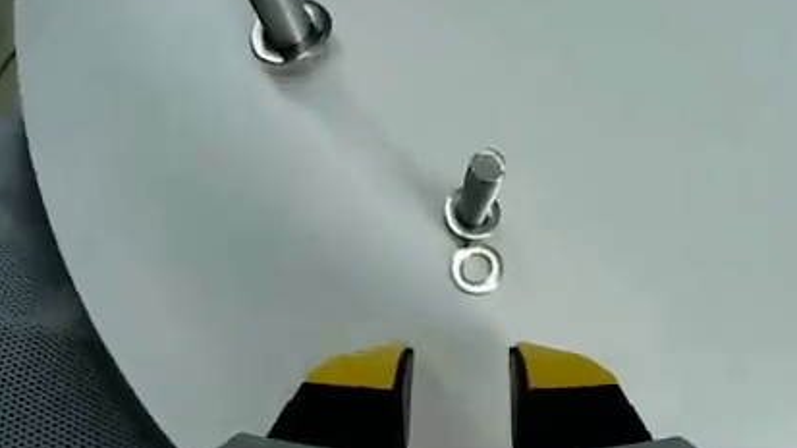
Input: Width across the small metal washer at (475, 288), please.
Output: Looks like 1.9cm.
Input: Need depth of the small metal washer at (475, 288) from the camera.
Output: It's roughly 14.5cm from the lens.
